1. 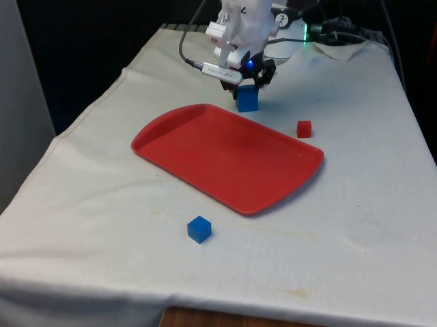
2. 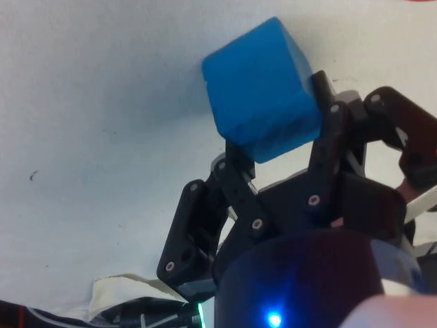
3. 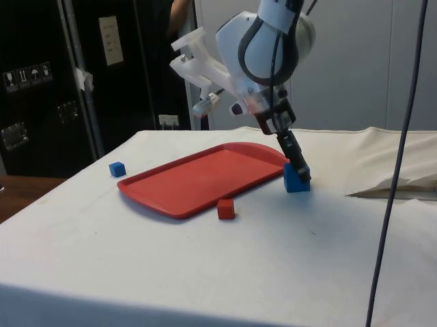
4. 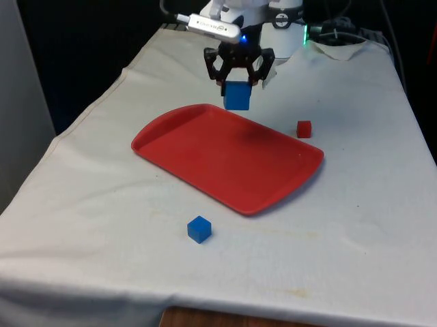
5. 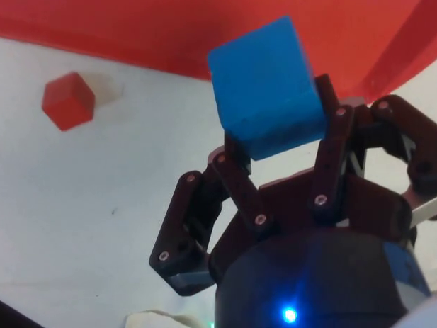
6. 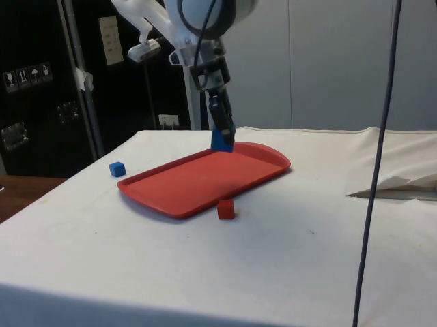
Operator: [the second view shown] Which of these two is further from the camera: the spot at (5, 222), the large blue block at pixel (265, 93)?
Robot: The spot at (5, 222).
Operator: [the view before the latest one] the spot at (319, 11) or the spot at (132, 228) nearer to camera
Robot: The spot at (319, 11).
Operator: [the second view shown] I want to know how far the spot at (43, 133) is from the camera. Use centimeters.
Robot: 28.1 cm.
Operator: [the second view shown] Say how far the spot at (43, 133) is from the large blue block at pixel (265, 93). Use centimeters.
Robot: 15.6 cm.
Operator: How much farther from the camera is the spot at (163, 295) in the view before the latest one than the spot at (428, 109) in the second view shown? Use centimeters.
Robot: 34.2 cm.
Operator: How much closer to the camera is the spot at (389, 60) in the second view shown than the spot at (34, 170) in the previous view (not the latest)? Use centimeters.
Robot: 15.4 cm.
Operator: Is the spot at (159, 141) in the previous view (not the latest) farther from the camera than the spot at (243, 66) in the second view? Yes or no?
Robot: Yes.
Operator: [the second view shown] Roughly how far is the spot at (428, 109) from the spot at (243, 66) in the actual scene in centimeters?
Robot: 18.0 cm.
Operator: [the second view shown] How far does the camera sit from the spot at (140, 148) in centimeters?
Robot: 31.4 cm.
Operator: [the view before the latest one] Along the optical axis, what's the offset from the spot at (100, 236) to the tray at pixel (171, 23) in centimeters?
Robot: -20.3 cm.
